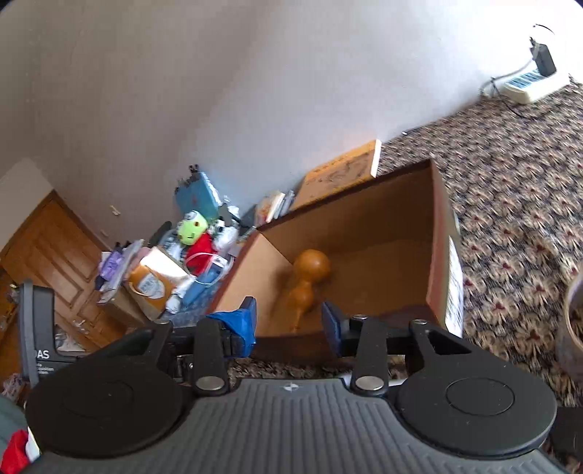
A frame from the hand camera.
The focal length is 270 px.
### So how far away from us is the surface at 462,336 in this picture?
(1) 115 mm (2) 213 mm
(2)

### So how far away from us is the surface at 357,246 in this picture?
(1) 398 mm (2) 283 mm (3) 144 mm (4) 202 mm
(1)

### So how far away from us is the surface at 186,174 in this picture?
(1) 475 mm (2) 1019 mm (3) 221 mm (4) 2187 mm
(2)

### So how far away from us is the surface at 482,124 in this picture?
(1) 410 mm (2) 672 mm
(1)

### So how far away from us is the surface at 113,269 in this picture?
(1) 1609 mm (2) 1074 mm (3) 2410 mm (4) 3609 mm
(2)

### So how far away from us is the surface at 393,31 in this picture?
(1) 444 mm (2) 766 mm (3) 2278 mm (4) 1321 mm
(1)

